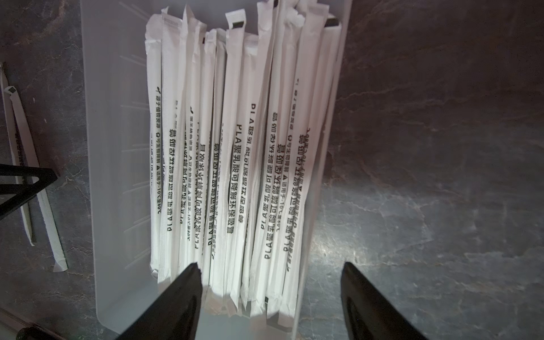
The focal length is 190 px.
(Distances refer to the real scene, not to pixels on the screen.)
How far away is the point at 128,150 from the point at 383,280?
0.781ft

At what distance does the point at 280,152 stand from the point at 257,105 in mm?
38

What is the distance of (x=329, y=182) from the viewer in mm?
153

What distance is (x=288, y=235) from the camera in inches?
6.19

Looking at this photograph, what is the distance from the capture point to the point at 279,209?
0.157 meters

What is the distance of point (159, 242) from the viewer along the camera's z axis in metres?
0.200

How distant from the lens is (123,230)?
17.6cm

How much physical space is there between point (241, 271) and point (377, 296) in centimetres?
12.8

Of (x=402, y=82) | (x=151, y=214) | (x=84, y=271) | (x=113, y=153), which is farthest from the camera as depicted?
(x=84, y=271)

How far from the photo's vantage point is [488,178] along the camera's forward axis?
12.3 cm

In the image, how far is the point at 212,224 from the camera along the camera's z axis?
0.603 feet

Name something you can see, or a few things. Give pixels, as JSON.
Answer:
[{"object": "translucent storage box", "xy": [118, 147]}]

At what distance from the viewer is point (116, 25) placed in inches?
5.86

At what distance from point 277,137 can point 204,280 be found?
15.2 cm

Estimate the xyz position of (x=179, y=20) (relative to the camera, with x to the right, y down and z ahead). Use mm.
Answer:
(-75, -116, 162)

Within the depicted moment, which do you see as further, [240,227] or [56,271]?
[56,271]

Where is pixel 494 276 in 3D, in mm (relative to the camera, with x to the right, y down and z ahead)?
(154, 70, 129)

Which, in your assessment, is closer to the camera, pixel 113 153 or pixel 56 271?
pixel 113 153
